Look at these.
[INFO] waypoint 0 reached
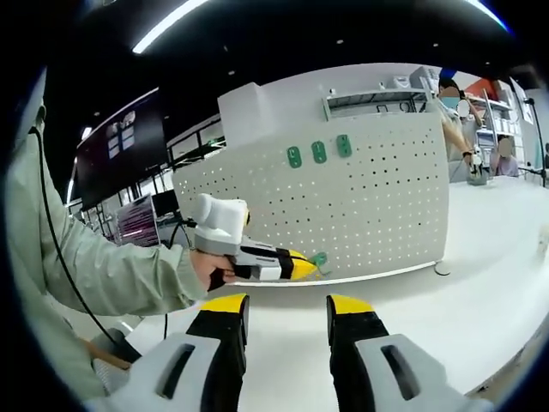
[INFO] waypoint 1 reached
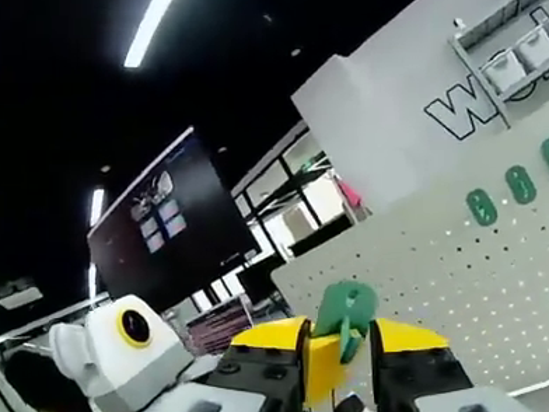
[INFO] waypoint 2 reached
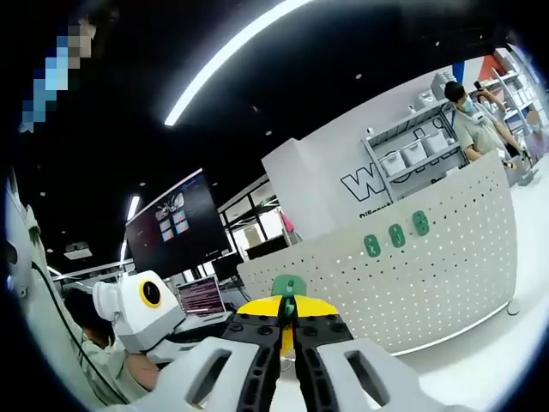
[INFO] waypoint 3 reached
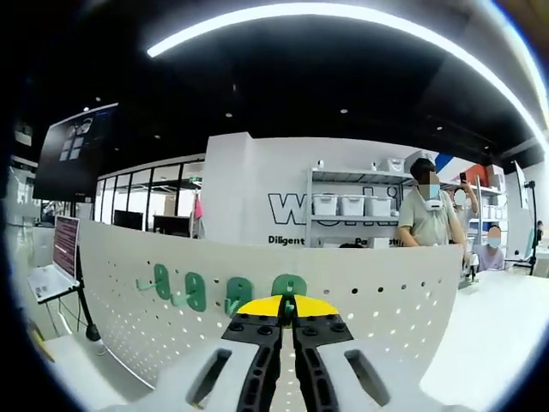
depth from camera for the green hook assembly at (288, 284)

That's 12.3cm.

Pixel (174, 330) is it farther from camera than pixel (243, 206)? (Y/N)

N

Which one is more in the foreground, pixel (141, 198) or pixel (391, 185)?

The closer one is pixel (391, 185).

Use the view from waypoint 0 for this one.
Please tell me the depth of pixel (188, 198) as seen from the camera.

It's about 46.1cm away.

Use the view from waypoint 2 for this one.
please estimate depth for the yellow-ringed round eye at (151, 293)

It's roughly 11.8cm from the lens.

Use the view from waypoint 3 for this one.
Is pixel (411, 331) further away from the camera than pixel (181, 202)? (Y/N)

N

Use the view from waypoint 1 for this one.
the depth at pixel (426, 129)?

The camera is 243.1cm from pixel (426, 129).

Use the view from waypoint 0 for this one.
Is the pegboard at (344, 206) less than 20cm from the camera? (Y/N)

N

